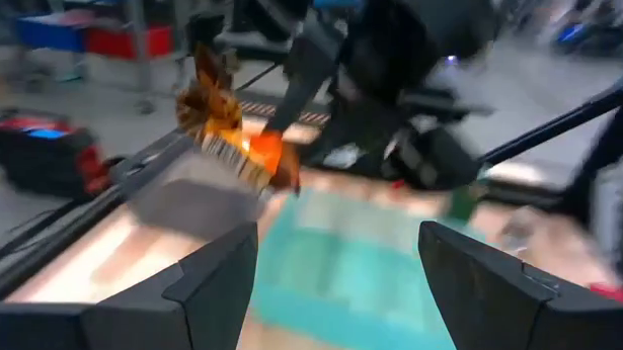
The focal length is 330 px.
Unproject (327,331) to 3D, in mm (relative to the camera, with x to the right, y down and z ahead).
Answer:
(18, 169, 352)

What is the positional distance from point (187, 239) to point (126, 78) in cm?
370.1

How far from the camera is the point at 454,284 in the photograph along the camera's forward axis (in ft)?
0.278

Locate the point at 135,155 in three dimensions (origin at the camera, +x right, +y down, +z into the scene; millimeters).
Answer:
(-263, -29, 485)

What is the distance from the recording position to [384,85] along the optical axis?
0.201m

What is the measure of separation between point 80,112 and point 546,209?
322.3 cm

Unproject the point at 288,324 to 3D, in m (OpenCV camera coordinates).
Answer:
(-0.025, 0.162, 0.354)

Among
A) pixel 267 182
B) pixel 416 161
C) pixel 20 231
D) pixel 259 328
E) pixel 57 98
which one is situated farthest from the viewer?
pixel 57 98

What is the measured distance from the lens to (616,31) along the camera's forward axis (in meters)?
4.173

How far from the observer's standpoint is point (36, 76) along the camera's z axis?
3.278 metres

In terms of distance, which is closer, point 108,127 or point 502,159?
point 502,159

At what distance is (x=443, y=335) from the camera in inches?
14.25

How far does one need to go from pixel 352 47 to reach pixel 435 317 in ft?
1.075

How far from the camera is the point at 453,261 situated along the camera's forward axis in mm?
85

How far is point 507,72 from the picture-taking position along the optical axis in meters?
4.505

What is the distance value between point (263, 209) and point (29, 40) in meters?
3.485

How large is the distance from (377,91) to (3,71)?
4378 millimetres

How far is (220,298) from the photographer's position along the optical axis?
74 mm

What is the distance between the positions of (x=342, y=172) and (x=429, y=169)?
1.360 feet

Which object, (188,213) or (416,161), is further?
(188,213)

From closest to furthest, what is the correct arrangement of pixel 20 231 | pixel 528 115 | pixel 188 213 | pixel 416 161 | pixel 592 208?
pixel 416 161
pixel 188 213
pixel 592 208
pixel 20 231
pixel 528 115

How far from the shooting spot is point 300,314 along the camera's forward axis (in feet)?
1.204

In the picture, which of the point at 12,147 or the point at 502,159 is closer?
the point at 502,159
